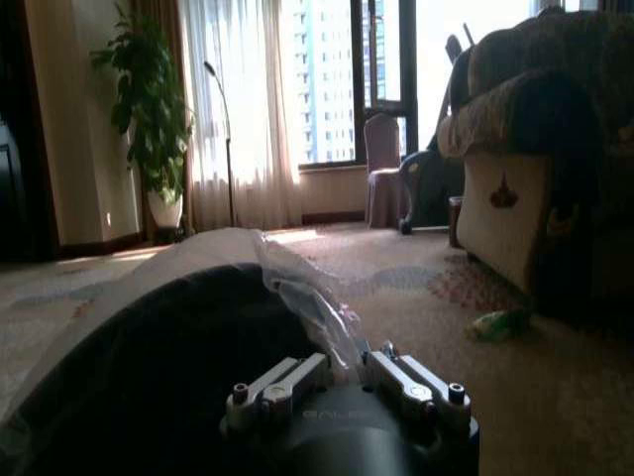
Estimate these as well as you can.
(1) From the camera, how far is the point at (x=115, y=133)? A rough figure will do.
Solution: 3.2m
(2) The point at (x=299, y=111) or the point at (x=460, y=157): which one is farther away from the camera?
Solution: The point at (x=299, y=111)
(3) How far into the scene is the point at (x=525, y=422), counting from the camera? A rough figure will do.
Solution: 0.7m
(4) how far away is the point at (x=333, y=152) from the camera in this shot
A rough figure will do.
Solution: 3.9m
